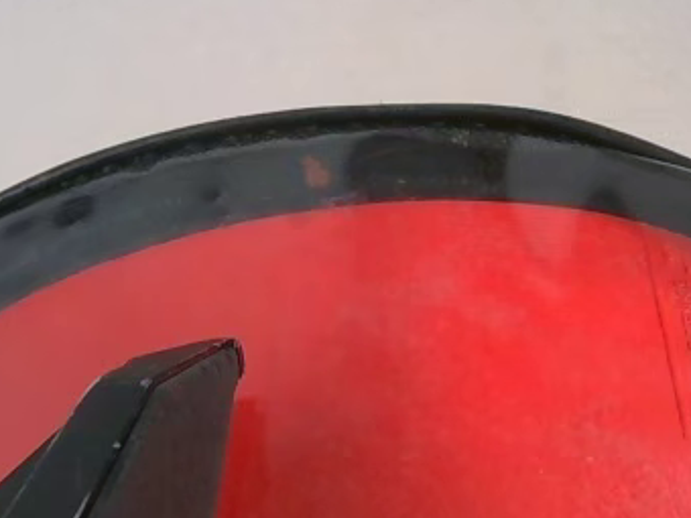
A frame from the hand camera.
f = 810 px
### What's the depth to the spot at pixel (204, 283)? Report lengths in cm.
12.4 centimeters

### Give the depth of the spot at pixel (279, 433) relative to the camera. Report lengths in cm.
10.7 centimeters

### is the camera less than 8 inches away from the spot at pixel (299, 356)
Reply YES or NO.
YES

